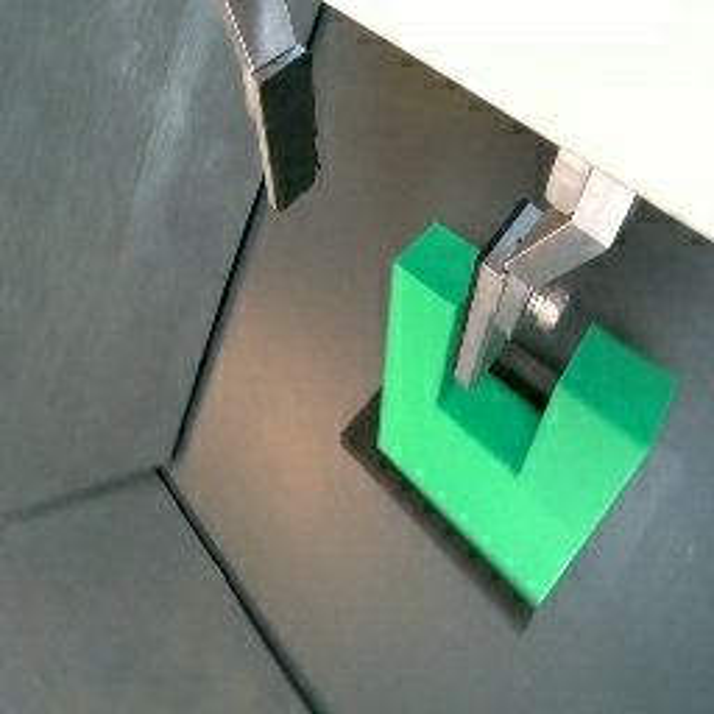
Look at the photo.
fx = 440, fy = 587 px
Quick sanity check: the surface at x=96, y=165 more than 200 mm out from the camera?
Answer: yes
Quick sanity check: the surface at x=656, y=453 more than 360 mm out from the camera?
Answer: no
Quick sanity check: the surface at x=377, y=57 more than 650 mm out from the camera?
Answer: no
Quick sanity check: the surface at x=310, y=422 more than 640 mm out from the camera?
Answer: no
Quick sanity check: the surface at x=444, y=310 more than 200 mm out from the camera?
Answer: no
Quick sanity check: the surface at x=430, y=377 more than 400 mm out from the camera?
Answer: no
